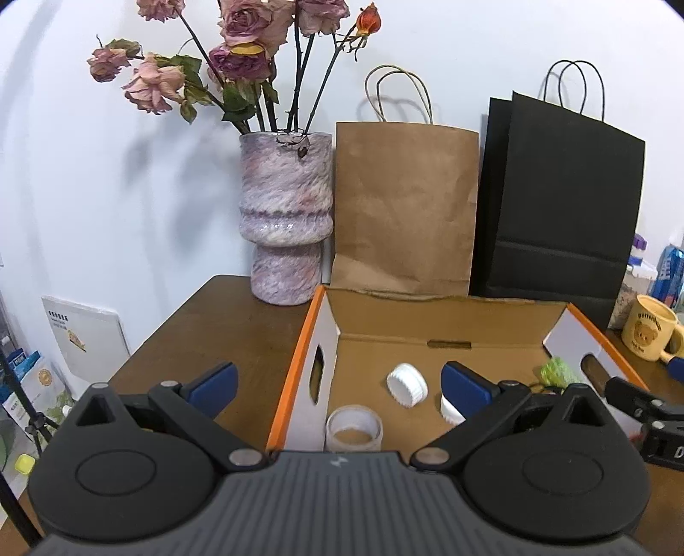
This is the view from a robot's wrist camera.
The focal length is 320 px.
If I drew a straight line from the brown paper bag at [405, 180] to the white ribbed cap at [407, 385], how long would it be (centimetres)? About 27.2 centimetres, straight-line.
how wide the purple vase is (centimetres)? Somewhere near 12.4 centimetres.
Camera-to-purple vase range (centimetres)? 37.8 centimetres.
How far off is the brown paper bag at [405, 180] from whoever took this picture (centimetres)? Somewhere near 41.2 centimetres.
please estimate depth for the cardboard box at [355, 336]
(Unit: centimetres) 38.3 centimetres.
